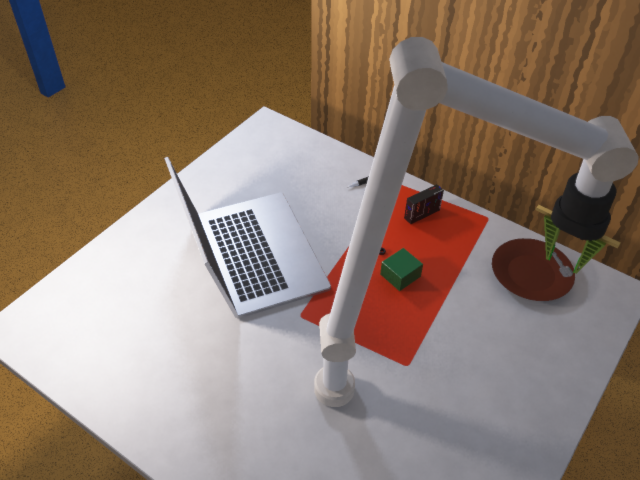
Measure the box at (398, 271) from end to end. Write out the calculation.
Actual size ≈ 7.9 cm
Edge pixels: (389, 282), (412, 256)
Size in the image = √((412 - 389)² + (282 - 256)²) = 35 px
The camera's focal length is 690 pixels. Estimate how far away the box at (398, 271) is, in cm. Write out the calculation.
Depth = focal length · actual size / size in the image = 690 · 7.9 / 35 = 155.7 cm
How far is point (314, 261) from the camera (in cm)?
159.0
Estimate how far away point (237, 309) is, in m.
1.495
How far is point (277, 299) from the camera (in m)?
1.515
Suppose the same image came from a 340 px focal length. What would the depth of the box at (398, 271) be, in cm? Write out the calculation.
Depth = focal length · actual size / size in the image = 340 · 7.9 / 35 = 76.7 cm
